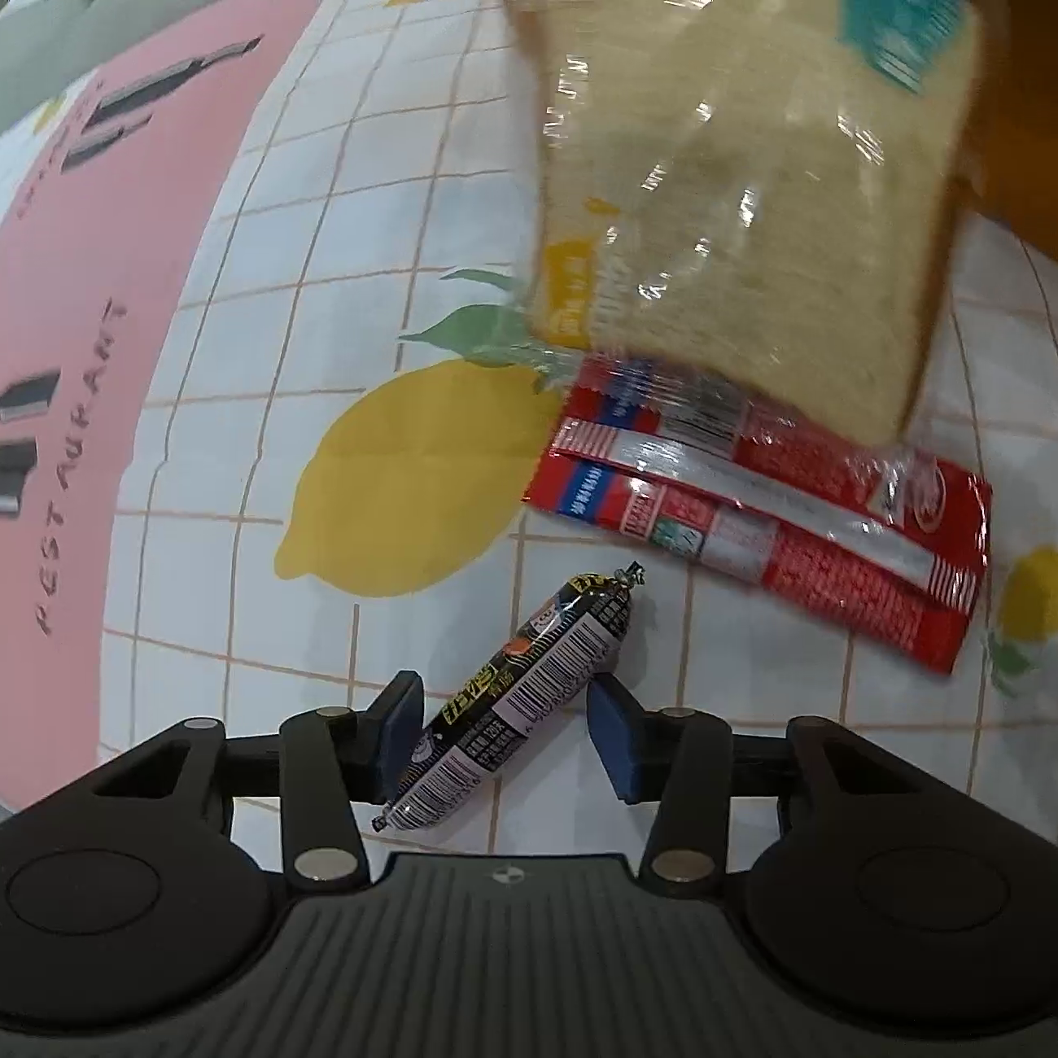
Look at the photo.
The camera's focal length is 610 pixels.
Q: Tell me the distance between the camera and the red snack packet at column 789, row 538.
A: 152 mm
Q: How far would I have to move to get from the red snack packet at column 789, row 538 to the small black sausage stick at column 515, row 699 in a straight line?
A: 85 mm
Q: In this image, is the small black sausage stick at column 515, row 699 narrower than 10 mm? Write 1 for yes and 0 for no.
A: 0
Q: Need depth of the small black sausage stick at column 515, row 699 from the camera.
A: 152 mm
